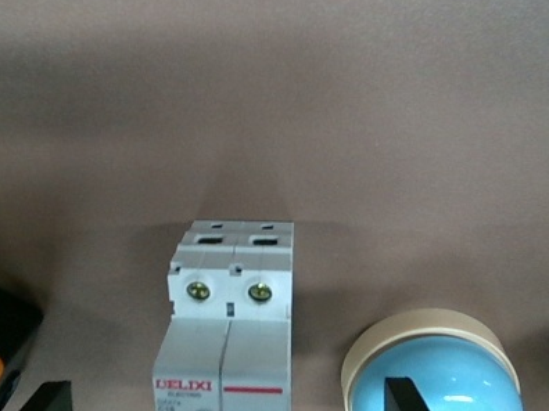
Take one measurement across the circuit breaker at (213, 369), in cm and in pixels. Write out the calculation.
Actual span ≈ 3.5 cm
Edge pixels: (154, 368), (290, 371)
Span in the image = sqrt((290 - 154)^2 + (371 - 368)^2) = 136 px
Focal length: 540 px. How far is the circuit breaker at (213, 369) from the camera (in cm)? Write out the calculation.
Distance = focal length * actual span / span in the image = 540 * 3.5 / 136 = 13.9 cm
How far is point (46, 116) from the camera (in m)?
0.183
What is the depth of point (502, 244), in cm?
18.6
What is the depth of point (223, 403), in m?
0.137
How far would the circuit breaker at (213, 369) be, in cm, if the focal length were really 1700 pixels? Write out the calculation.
Distance = focal length * actual span / span in the image = 1700 * 3.5 / 136 = 43.8 cm
